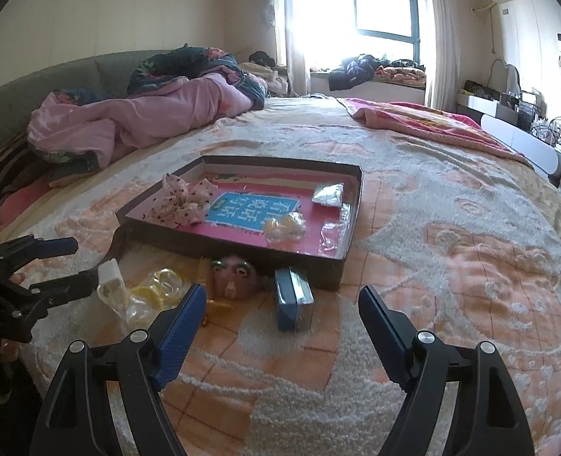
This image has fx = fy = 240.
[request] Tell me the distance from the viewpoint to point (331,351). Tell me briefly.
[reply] Maybe 14.8 cm.
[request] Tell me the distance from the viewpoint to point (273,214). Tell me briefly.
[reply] Maybe 31.2 cm.
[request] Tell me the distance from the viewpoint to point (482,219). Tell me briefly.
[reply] Maybe 27.5 cm.
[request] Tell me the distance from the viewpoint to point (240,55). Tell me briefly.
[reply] Maybe 234.5 cm.
